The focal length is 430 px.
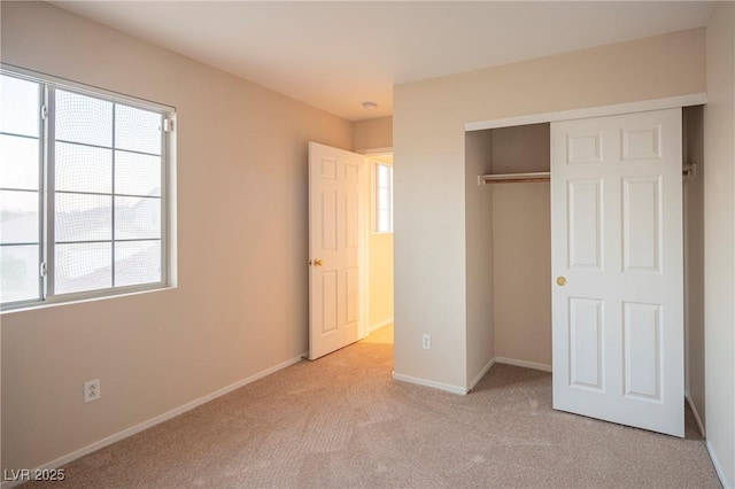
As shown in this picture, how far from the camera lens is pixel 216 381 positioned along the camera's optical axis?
10.8 ft

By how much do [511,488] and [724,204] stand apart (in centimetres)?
177

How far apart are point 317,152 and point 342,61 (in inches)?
45.5

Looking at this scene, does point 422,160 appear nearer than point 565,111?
No

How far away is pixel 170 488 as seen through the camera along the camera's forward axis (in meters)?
2.15

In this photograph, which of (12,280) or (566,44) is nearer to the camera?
(12,280)

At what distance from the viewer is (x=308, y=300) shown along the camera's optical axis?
424 centimetres

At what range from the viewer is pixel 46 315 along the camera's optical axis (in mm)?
2289

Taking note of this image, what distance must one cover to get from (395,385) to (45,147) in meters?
2.89

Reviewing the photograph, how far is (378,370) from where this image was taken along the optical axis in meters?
3.88

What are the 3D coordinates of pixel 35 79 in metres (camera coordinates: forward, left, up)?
(2.28, 1.77, 0.88)

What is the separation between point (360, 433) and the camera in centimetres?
272

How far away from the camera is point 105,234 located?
2.63 metres

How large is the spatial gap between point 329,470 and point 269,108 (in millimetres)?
2900

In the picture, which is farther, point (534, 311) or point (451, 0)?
point (534, 311)

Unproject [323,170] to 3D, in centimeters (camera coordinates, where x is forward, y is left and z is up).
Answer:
(422, 44, 73)

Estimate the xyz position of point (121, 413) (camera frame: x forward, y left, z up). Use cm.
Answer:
(265, 153, -105)

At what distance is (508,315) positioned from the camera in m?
4.04

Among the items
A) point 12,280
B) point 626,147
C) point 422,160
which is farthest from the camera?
point 422,160

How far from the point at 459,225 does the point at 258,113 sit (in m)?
1.95

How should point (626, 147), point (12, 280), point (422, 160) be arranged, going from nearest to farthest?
point (12, 280) → point (626, 147) → point (422, 160)

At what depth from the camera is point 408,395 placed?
3.34 meters

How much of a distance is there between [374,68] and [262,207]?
1481 mm
